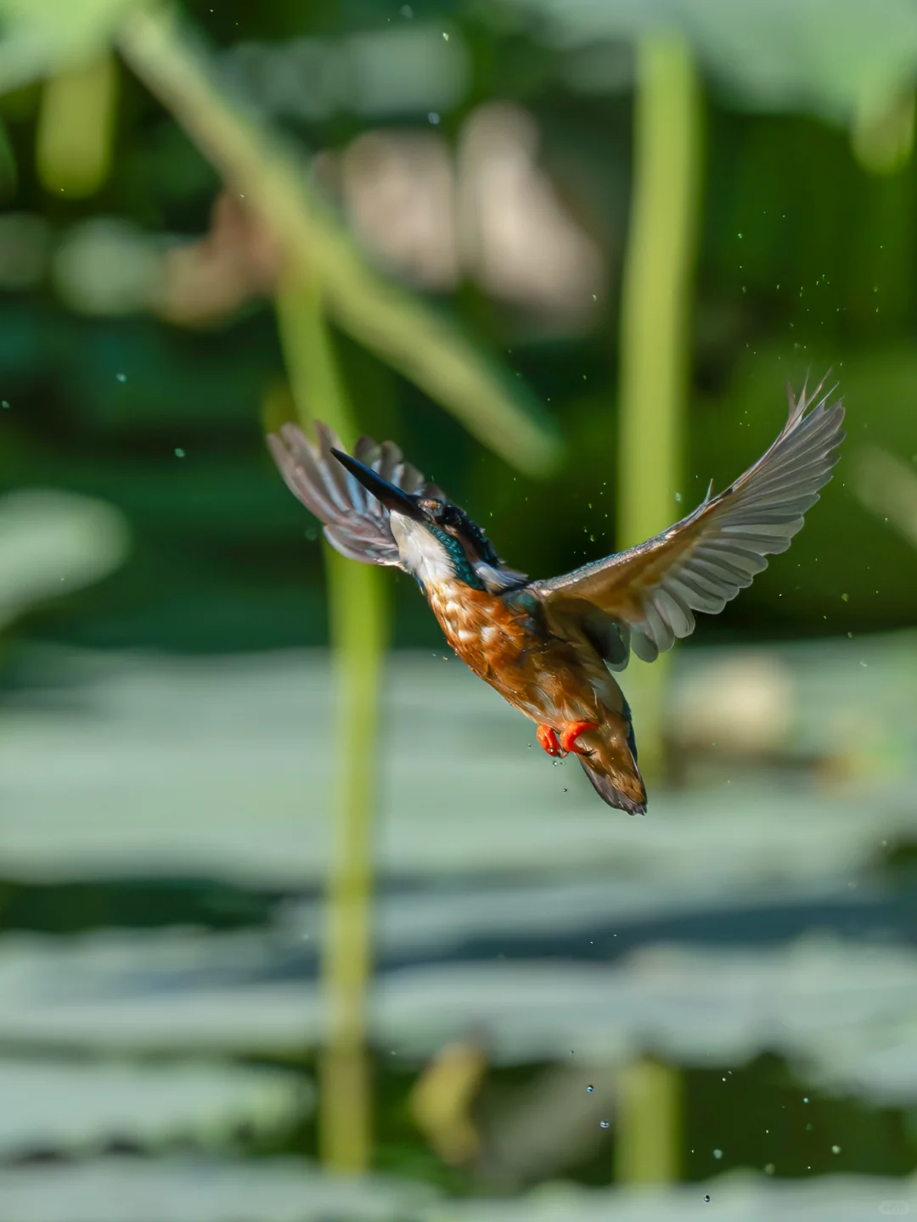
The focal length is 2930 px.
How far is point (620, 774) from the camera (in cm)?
101.2
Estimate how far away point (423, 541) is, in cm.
101.4
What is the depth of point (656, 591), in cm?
101.0
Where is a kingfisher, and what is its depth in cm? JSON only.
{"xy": [581, 604], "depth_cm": 102.1}
